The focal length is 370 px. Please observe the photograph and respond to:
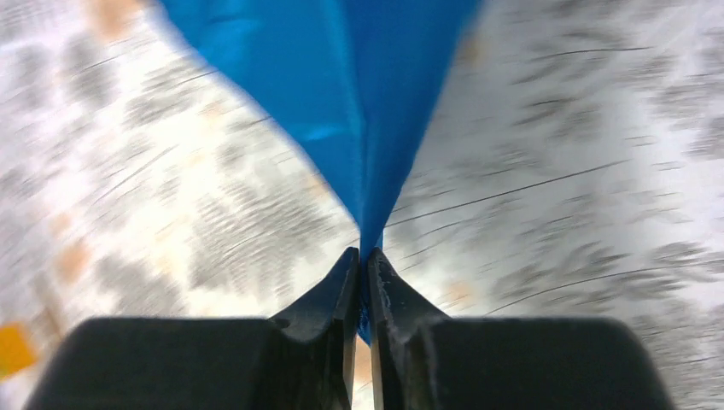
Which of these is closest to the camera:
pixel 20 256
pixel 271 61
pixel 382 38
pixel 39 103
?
pixel 382 38

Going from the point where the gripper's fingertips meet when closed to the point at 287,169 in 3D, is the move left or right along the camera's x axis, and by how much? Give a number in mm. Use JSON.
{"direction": "left", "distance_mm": 51}

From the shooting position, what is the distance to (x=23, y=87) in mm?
353

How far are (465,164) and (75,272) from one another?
0.436 m

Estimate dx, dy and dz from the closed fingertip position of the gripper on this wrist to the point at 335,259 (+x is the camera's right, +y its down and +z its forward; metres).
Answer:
(-0.019, 0.015, 0.095)

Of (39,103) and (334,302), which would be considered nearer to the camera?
(334,302)

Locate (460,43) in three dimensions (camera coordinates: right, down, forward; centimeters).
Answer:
(4.6, -8.1, 17.9)

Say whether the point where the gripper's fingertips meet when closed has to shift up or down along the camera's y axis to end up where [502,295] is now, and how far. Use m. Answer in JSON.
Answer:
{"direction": "down", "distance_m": 0.029}

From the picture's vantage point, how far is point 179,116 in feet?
0.894

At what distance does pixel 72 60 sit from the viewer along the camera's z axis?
1.016 feet

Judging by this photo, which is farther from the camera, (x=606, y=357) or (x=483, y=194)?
(x=483, y=194)

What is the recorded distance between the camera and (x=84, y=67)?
30.7cm

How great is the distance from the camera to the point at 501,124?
180mm

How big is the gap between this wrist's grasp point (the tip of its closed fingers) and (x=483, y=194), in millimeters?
80

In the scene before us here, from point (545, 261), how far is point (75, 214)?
1.406 ft

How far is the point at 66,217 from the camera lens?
380 mm

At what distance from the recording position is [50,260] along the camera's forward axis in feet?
1.373

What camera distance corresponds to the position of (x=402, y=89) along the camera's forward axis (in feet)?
0.624

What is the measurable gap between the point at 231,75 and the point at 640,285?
0.854 ft

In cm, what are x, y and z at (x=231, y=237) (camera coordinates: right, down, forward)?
(-10.2, 2.2, 28.1)

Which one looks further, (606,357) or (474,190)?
(474,190)

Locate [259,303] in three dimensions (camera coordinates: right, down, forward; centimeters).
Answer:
(-8.2, 7.3, 28.7)

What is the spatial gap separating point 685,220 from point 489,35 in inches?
4.69

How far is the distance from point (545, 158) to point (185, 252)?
28.0 cm

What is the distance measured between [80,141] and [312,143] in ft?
0.832

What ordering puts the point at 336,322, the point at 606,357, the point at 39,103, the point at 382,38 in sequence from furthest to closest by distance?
the point at 39,103 → the point at 382,38 → the point at 336,322 → the point at 606,357

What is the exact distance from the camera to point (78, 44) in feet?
0.990
